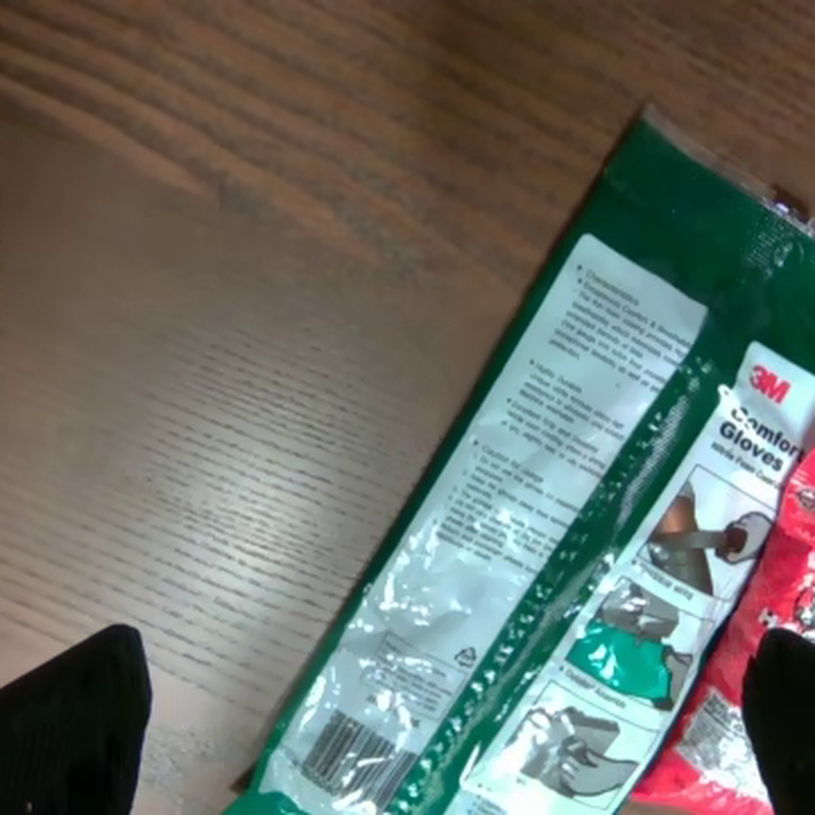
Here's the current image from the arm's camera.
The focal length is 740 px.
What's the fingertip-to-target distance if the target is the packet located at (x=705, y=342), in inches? Roughly 7.4 in.
